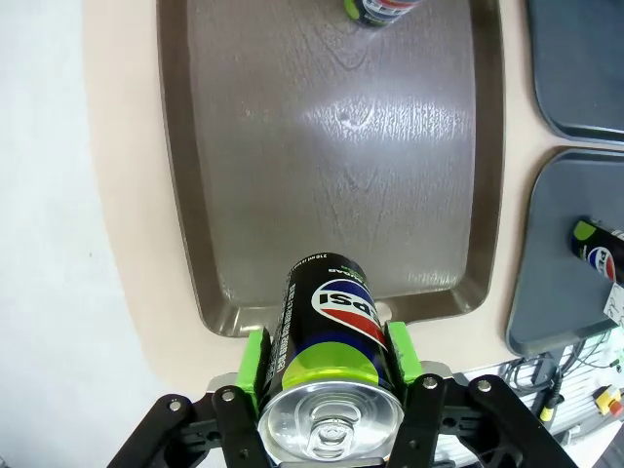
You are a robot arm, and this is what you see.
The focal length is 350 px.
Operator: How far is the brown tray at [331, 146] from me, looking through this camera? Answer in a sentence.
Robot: The depth is 291 mm.
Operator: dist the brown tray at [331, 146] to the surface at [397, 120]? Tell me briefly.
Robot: About 62 mm.
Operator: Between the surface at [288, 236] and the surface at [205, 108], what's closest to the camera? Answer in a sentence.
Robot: It looks like the surface at [205, 108] is nearer.
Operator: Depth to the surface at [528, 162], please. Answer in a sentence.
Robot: I'd say 309 mm.
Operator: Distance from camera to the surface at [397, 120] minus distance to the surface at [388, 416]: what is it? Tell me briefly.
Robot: Around 184 mm deeper.
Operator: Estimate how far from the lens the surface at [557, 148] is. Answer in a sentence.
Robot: Its depth is about 305 mm.
